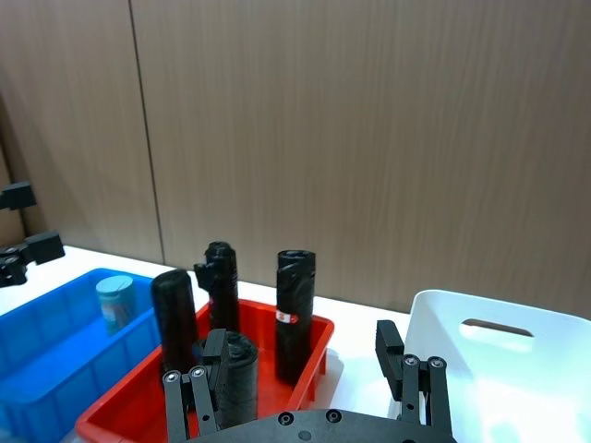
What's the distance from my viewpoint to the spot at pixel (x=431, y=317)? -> 447 mm.
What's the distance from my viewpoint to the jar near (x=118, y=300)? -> 505 mm.
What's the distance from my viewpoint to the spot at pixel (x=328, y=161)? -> 567 mm.
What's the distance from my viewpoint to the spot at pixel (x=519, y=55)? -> 438 mm.
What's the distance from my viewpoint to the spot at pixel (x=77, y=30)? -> 644 mm.
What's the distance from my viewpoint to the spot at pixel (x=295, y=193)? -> 604 mm.
